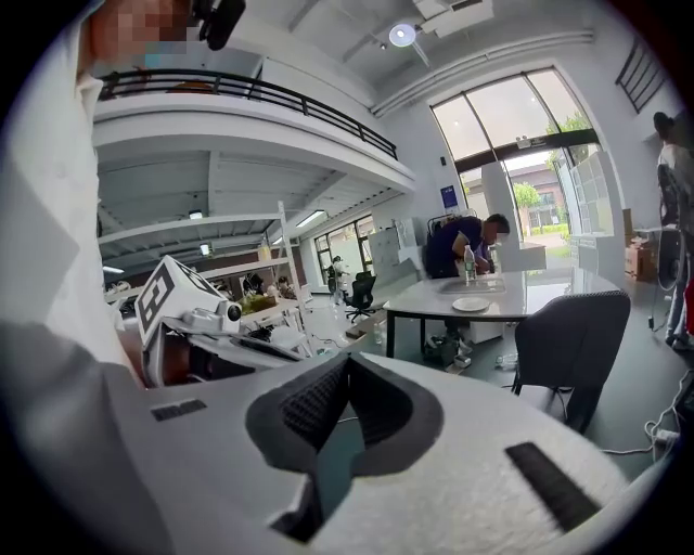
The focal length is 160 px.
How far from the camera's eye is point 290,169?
242.3 cm

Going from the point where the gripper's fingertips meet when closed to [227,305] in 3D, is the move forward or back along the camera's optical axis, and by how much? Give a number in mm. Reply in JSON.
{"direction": "forward", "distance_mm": 47}

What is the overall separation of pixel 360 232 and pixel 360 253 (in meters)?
0.68

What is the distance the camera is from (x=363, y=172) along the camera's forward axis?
2562 mm

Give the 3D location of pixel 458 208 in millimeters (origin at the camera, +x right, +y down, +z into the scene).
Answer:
(2362, -1354, 3067)

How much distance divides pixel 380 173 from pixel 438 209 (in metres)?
1.65

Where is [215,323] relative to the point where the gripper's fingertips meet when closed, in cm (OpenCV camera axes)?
(-12.9, 0.1, 2.7)

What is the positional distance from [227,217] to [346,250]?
4607mm

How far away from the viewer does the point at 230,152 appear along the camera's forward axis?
159.4 cm

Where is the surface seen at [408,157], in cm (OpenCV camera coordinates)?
(149.8, -289.7, 357.9)

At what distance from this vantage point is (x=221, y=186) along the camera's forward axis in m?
2.17

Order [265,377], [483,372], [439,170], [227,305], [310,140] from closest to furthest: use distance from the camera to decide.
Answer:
[265,377]
[227,305]
[483,372]
[310,140]
[439,170]

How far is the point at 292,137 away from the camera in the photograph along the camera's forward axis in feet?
5.21

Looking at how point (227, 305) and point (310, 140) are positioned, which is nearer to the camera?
point (227, 305)

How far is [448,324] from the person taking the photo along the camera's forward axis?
1.59 meters

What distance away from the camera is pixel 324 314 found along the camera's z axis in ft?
14.02

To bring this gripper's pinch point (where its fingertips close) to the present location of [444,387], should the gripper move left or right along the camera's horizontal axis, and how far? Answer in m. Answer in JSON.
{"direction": "right", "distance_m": 0.047}

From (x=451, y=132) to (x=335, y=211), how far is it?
3937mm

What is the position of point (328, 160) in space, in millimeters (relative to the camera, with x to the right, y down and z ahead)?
(-303, -1534, 2029)

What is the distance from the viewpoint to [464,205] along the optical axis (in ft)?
9.71

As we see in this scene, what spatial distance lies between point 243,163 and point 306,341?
257.7 cm

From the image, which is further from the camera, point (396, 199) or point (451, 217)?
point (396, 199)

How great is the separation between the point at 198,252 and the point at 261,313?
438.0 centimetres

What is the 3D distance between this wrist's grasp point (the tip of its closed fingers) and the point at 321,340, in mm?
2993

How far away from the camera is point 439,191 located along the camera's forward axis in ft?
10.71

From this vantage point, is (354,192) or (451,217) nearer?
(451,217)

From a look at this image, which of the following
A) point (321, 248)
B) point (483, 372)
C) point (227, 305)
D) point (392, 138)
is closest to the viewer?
point (227, 305)
